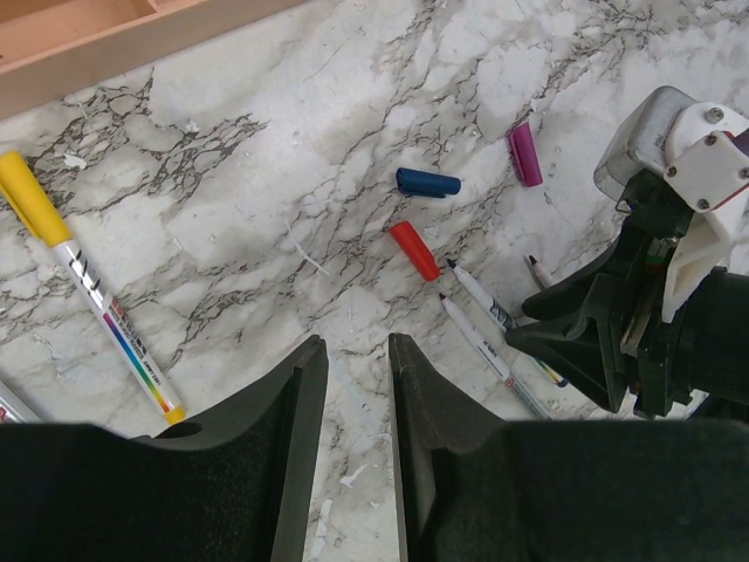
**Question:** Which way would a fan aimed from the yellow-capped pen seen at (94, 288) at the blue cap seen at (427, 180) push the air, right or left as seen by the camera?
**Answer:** right

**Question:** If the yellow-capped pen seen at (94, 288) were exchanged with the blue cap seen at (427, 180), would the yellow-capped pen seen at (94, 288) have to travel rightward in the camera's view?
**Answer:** yes

